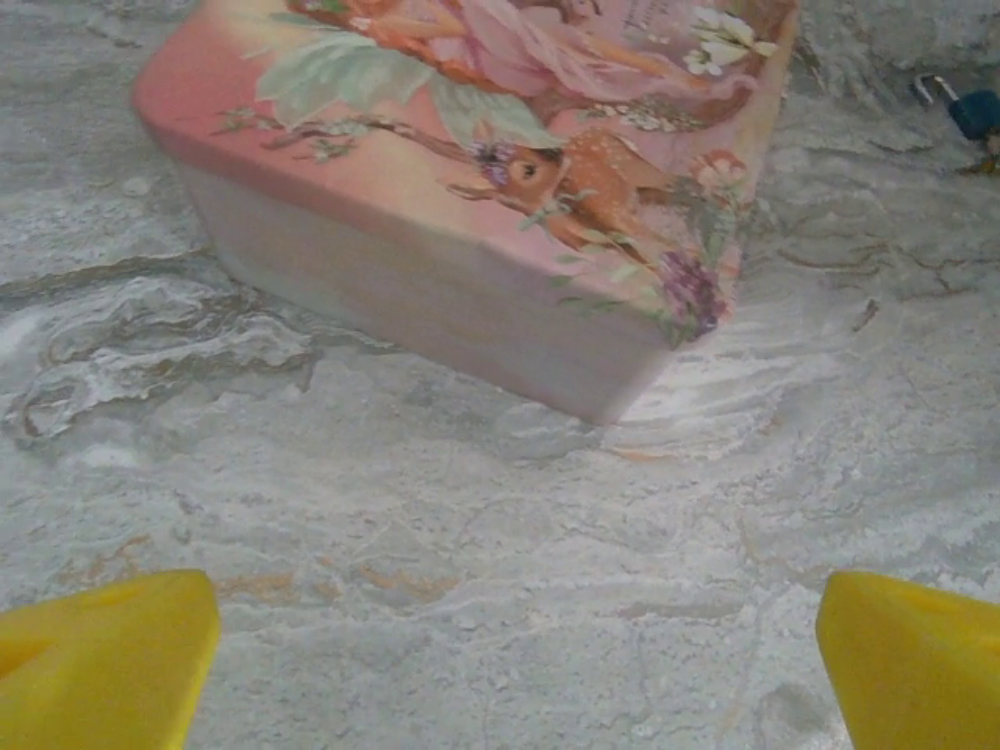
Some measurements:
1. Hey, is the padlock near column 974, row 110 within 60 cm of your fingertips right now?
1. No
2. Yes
2.
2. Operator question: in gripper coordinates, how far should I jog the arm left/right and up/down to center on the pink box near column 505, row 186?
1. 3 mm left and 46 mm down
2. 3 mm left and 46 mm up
2.
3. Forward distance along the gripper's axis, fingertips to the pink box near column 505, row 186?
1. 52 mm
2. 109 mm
2.
